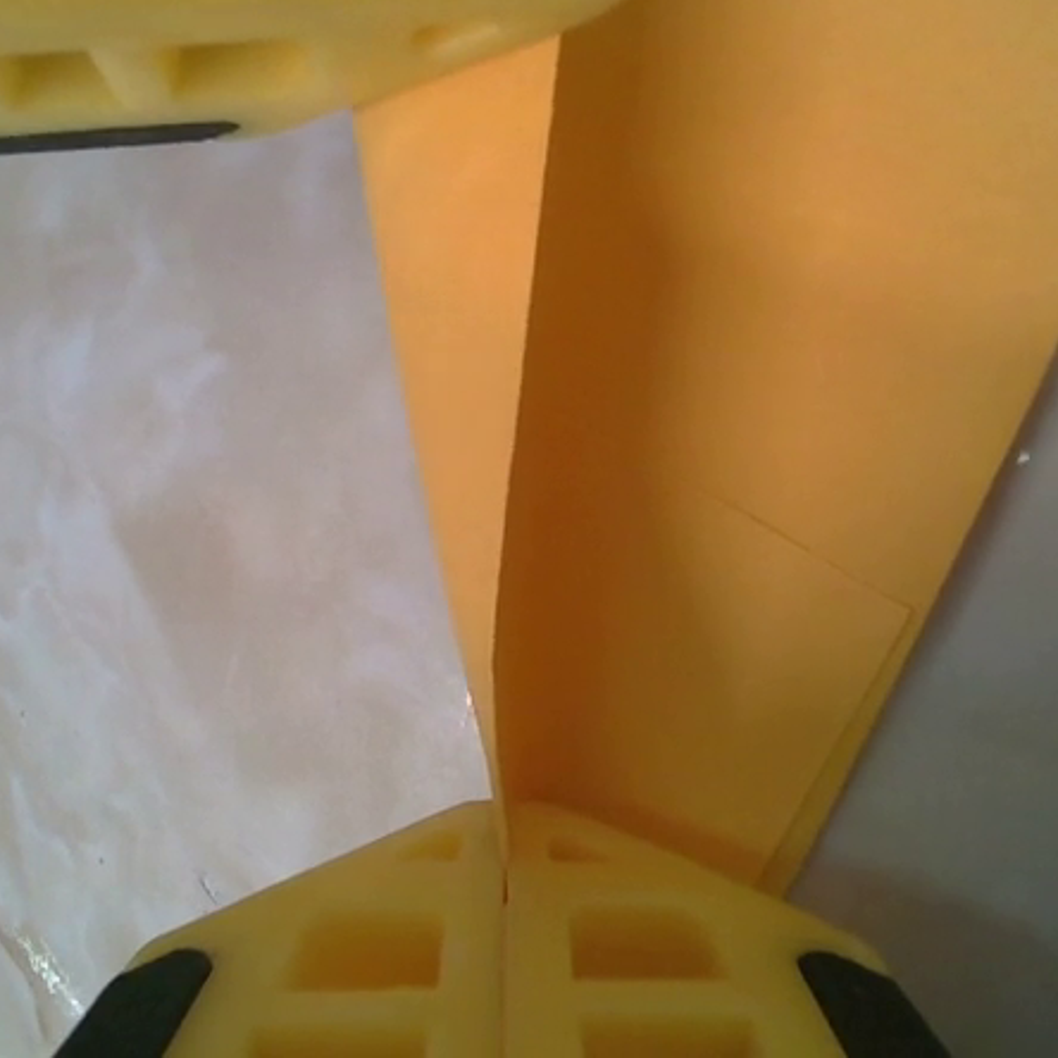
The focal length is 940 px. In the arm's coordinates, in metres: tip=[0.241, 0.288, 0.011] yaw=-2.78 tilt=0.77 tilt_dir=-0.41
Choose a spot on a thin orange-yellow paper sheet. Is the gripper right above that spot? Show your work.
Thin orange-yellow paper sheet: at (739, 253)
Going straight down, the gripper lands at: (528, 842)
Offset right in the image ≈ 0.026 m
Offset up in the image ≈ 0.054 m
Image right, in the arm's axes = (cos(yaw), sin(yaw)) = (cos(-2.78), sin(-2.78)) = (-0.935, -0.354)
Image up, in the arm's axes = (-sin(yaw), cos(yaw)) = (0.354, -0.935)
Move = offset right · image right + offset up · image up = 0.026 · (-0.935, -0.354) + 0.054 · (0.354, -0.935) = (-0.005, -0.060) m
New position = tip + move = (0.241, 0.288) + (-0.005, -0.060) = (0.236, 0.228) m
Distance to move = √((-0.005)² + (-0.060)²) = 0.060 m
Lined up (within 0.02 m)? 0.060 ≥ 0.02, so no
